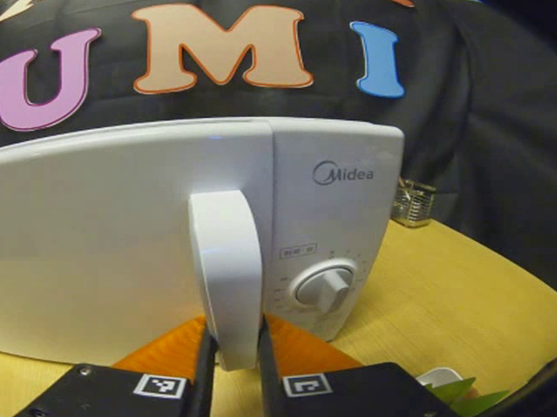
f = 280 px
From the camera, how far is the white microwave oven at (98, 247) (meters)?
0.103 m
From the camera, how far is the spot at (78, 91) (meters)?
0.382 m
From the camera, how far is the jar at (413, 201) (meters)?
0.502 m
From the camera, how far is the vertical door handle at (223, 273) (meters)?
0.089 m
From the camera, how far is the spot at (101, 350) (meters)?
0.135 m
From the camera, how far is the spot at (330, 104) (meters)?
0.546 m
